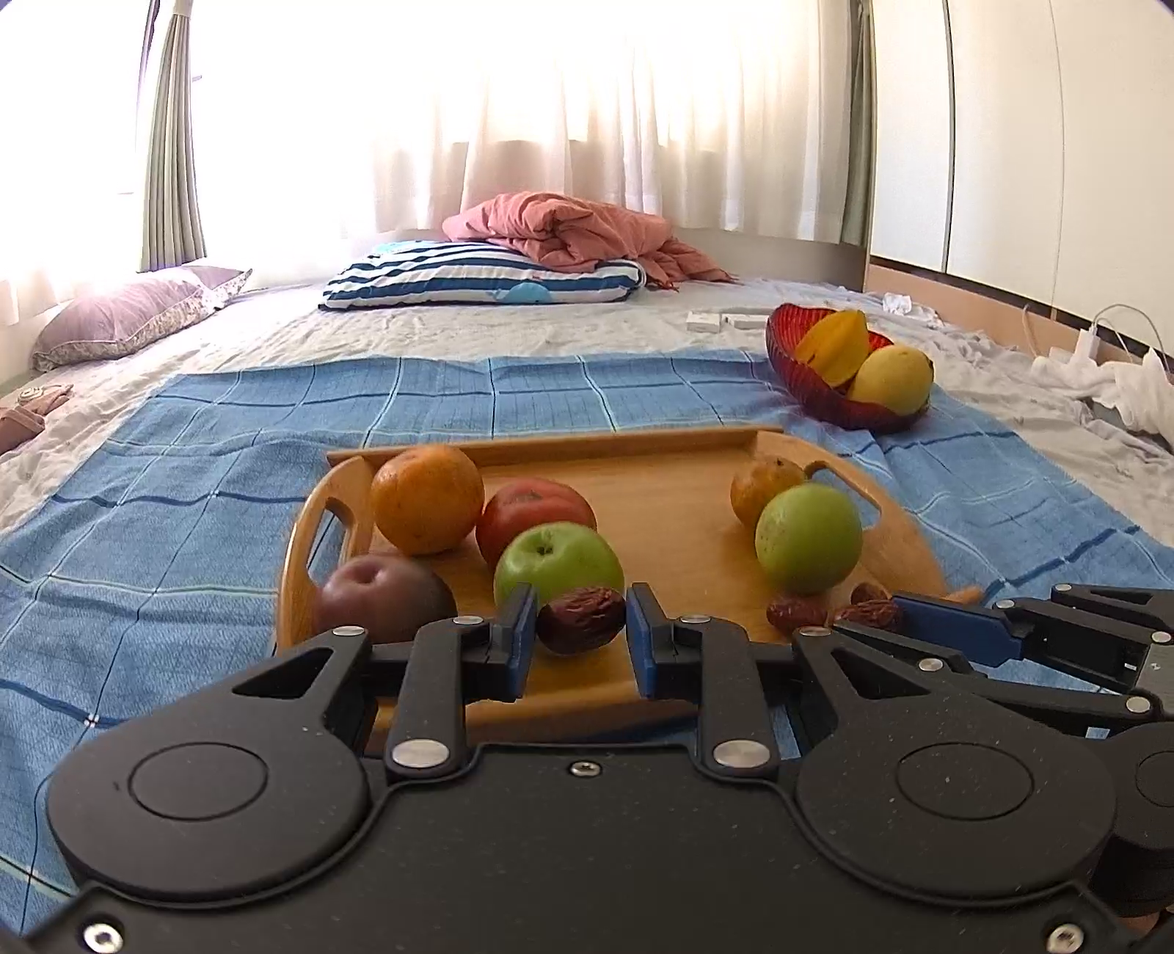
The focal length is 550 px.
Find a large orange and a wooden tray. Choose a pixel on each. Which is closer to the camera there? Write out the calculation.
Large orange: at (430, 492), depth ≈ 29.2 cm
Wooden tray: at (658, 488), depth ≈ 40.2 cm
Comparison: 29.2 < 40.2
Closer to the camera: large orange
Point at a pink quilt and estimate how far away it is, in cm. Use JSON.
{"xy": [564, 233], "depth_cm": 112.3}
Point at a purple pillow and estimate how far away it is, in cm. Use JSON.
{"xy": [148, 293], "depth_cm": 99.6}
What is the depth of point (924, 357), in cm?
50.8
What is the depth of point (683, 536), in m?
0.347
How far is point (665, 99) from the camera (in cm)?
147.2
